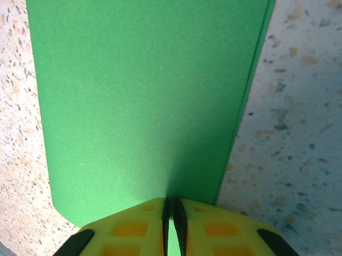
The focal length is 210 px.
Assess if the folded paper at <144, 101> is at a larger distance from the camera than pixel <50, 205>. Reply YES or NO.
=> NO.
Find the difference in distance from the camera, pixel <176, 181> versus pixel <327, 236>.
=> 0.02 meters.
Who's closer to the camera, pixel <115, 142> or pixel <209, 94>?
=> Pixel <209, 94>.
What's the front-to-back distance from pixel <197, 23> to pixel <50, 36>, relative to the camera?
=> 0.03 meters.
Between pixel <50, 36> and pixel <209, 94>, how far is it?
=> 0.08 meters.
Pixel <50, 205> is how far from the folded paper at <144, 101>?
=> 0.13 meters.
